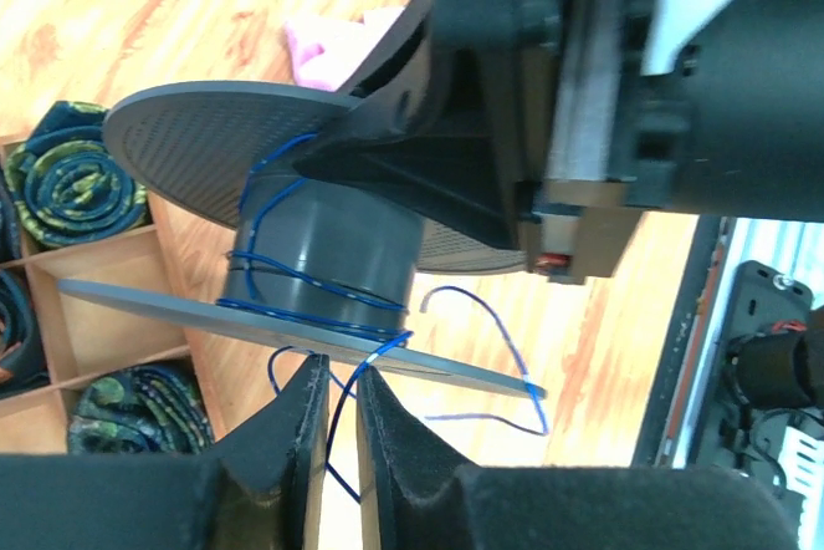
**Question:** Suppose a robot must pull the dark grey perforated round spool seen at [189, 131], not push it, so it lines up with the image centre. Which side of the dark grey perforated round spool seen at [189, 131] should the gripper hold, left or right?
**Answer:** right

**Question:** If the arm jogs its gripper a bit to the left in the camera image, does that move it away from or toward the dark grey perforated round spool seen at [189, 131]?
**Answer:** toward

